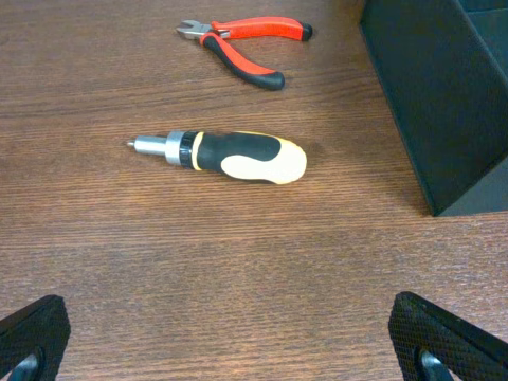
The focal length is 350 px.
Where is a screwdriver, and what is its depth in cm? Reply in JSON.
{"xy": [246, 155], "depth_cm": 19.8}
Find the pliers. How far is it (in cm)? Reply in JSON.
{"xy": [257, 26], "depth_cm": 28.0}
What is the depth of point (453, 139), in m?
0.180
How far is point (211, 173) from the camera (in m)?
0.228
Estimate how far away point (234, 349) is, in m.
0.177
